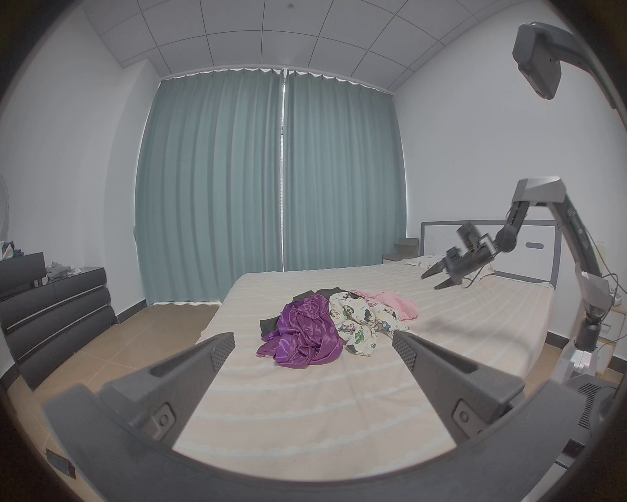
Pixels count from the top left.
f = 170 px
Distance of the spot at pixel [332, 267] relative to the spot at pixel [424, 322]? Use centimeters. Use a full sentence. The Euclidean distance from the spot at pixel [424, 322] to the spot at pixel [332, 267] measures 137.7 centimeters.
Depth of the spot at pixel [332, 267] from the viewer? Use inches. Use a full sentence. The estimated depth of the spot at pixel [332, 267] from the camera is 74.5 inches.
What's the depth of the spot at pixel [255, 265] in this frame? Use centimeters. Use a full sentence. The range from the camera to the spot at pixel [255, 265] is 168.5 centimeters.
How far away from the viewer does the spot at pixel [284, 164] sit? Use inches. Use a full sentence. From where the picture was taken, the spot at pixel [284, 164] is about 64.9 inches away.
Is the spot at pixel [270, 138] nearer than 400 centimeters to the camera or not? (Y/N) Y
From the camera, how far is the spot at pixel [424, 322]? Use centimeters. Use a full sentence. The spot at pixel [424, 322] lies at roughly 53.1 centimeters from the camera.
